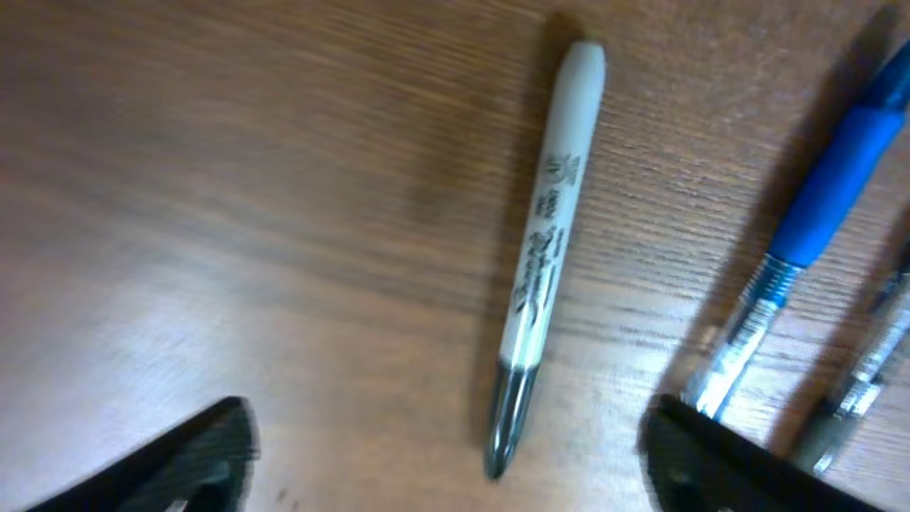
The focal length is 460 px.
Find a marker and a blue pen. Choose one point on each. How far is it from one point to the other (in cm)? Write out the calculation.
Marker: at (573, 104), depth ~ 10.6 cm
Blue pen: at (870, 127), depth ~ 10.8 cm
Gap in the image plane ~ 7.1 cm
Depth gap = 10.8 - 10.6 = 0.2 cm
Total distance = sqrt(gap in the image plane**2 + depth gap**2) = sqrt(7.1**2 + 0.2**2) = 7.1 cm
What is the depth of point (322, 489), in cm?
17.0
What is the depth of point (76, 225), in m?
0.13
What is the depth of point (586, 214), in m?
0.13
